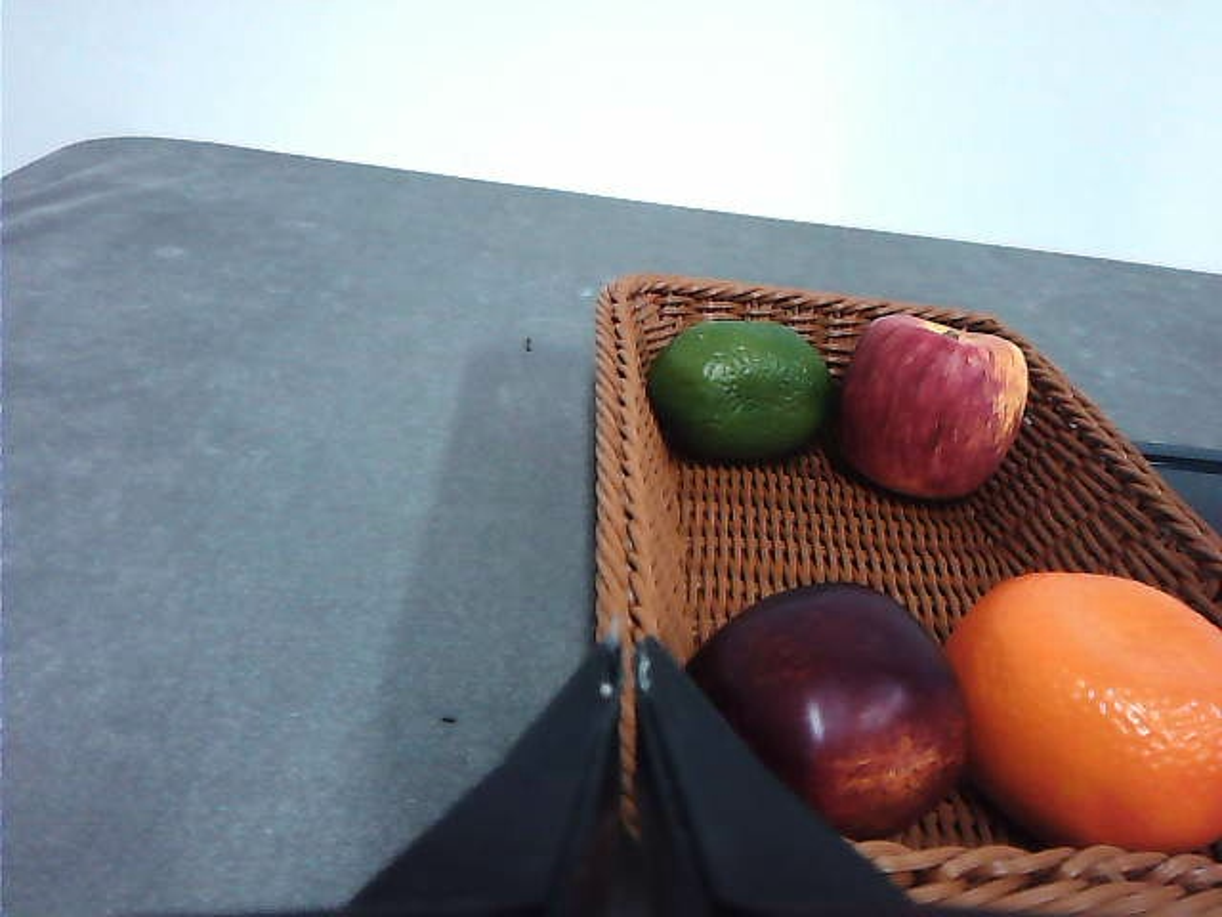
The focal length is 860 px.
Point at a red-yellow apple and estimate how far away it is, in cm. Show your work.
Position in the image: (936, 392)
Edges: (842, 389), (1019, 430)
Apparent size = sqrt((1019 - 842)^2 + (430 - 389)^2) = 182 px
Real size: about 6.9 cm
Distance from the camera = focal length * real size / apparent size = 860 * 6.9 / 182 = 32.6 cm
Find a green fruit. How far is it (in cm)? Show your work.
Position in the image: (739, 390)
Edges: (738, 321), (738, 459)
Apparent size = 459 - 321 = 138 px
Real size: about 5.6 cm
Distance from the camera = focal length * real size / apparent size = 860 * 5.6 / 138 = 34.9 cm
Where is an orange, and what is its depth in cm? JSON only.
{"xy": [1089, 673], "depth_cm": 21.0}
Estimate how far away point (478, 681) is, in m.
0.268
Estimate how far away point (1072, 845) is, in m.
0.212
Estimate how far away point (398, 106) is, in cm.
67.1
